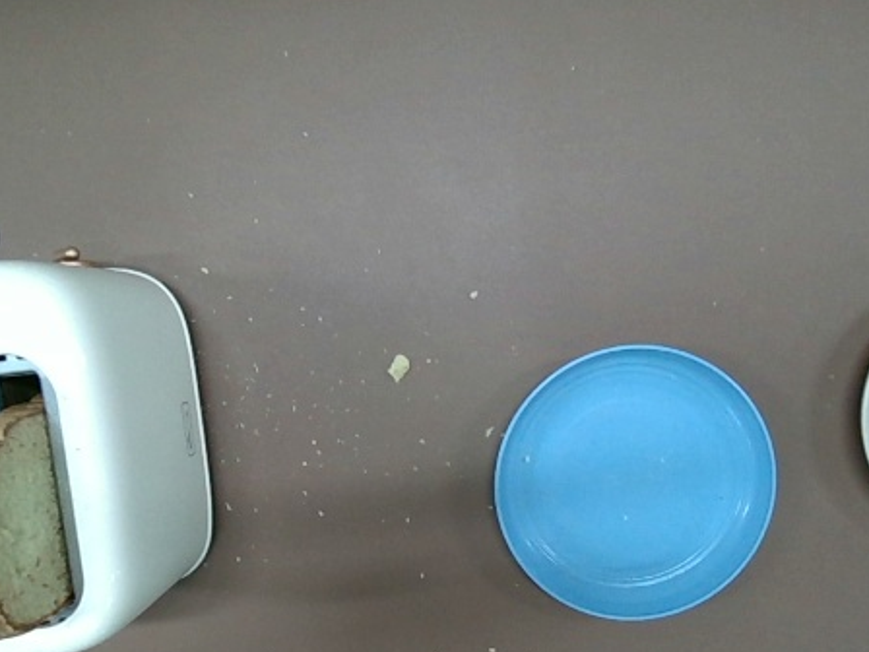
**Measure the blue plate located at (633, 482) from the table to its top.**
1.6 cm

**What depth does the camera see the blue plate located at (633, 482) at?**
55.1 cm

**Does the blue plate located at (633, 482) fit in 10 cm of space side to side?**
no

